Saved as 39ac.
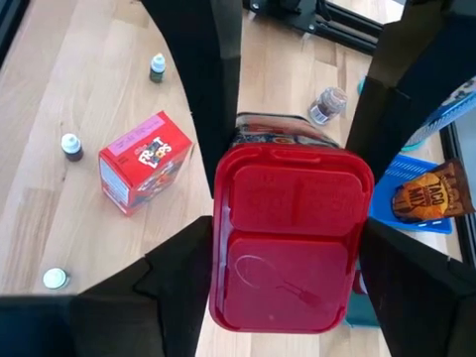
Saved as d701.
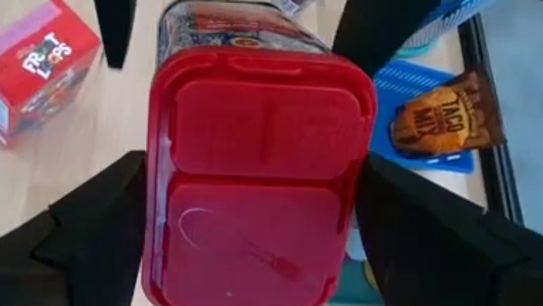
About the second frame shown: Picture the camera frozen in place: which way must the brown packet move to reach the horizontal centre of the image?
left
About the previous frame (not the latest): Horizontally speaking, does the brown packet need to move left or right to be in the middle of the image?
left
